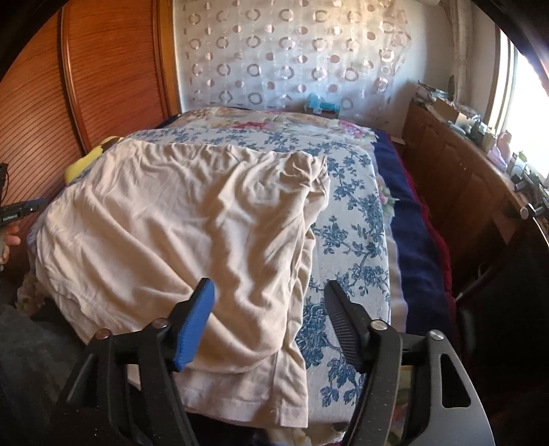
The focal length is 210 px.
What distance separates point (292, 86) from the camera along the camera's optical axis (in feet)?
5.722

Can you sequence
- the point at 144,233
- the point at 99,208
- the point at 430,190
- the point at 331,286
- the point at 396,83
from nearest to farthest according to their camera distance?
the point at 331,286, the point at 144,233, the point at 99,208, the point at 430,190, the point at 396,83

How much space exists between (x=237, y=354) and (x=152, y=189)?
11.33 inches

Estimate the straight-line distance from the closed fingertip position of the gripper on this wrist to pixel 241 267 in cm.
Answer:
7.6

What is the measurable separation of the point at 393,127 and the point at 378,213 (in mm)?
2112

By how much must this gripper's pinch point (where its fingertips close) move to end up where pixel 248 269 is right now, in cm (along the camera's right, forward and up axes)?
(-2.0, 6.8, -0.3)

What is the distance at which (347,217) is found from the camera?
26.7cm

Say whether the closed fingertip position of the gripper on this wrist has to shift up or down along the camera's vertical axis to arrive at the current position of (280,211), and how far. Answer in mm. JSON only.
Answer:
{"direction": "up", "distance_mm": 55}

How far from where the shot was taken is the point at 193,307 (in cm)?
8.7

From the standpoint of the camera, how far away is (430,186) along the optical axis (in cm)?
123.7

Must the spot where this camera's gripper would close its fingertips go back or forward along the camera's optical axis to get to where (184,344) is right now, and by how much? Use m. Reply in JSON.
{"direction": "back", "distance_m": 0.062}

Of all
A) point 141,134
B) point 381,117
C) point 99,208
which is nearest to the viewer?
point 99,208

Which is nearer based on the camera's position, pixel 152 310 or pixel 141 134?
pixel 152 310

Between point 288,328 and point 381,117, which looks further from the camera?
point 381,117

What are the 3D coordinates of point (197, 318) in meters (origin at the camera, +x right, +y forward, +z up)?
(-0.032, 0.086, -0.041)

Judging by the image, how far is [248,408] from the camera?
11.8cm

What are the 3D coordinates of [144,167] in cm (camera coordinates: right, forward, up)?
(-24.4, 35.4, 11.8)

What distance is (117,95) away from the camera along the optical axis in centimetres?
77.1

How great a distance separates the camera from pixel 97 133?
739 mm

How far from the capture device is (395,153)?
1.037 metres

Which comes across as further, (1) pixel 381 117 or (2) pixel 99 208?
(1) pixel 381 117

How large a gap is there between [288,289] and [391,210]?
0.666 m

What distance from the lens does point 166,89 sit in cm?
114.8

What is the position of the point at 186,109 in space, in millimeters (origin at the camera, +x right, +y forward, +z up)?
(-977, 2108, 1401)

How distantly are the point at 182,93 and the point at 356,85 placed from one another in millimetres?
1896

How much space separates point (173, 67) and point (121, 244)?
2459 mm

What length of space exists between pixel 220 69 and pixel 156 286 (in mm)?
2318
